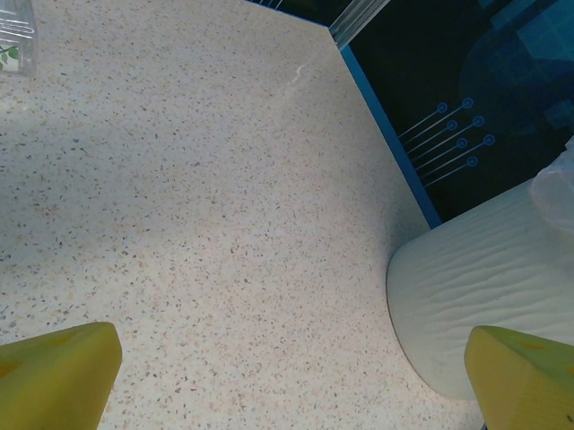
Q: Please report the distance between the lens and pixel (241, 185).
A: 38.2cm
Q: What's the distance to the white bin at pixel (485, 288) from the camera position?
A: 34.9cm
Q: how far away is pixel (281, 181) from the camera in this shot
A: 42.2cm
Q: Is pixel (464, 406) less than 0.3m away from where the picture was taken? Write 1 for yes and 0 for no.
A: 0
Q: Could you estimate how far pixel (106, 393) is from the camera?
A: 8.8cm
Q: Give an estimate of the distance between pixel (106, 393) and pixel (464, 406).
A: 50.2cm
